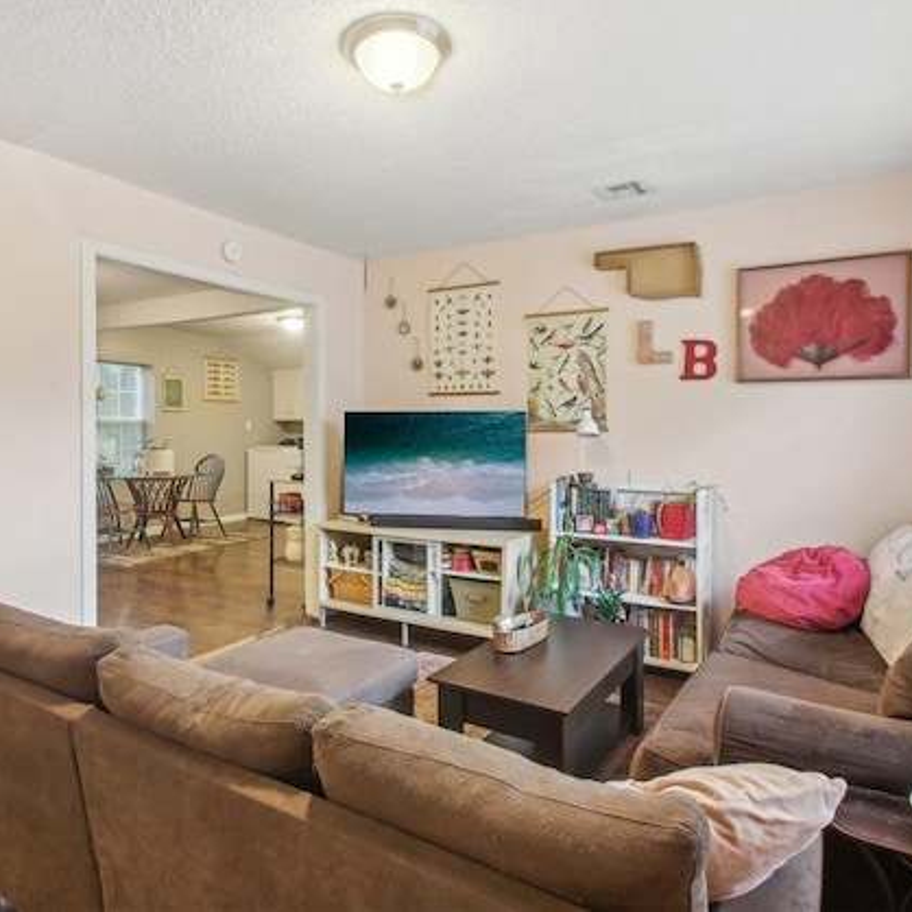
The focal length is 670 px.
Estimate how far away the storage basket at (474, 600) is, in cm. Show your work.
Opposite edges: (451, 597), (501, 597)
Actual size: about 27.3 cm
Apparent size = 501 - 451 = 50 px
Distance = focal length * actual size / apparent size = 670 * 27.3 / 50 = 365.8 cm
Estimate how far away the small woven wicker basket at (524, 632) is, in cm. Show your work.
Opposite edges: (492, 639), (549, 626)
Actual size: about 21.0 cm
Apparent size = sqrt((549 - 492)^2 + (639 - 626)^2) = 58 px
Distance = focal length * actual size / apparent size = 670 * 21.0 / 58 = 242.6 cm
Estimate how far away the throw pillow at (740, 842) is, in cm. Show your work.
Opposite edges: (609, 783), (846, 792)
Actual size: about 34.5 cm
Apparent size = sqrt((846 - 609)^2 + (792 - 783)^2) = 237 px
Distance = focal length * actual size / apparent size = 670 * 34.5 / 237 = 97.5 cm
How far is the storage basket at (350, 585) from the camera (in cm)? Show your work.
Opposite edges: (328, 587), (373, 587)
Actual size: about 27.1 cm
Apparent size = 373 - 328 = 45 px
Distance = focal length * actual size / apparent size = 670 * 27.1 / 45 = 403.5 cm
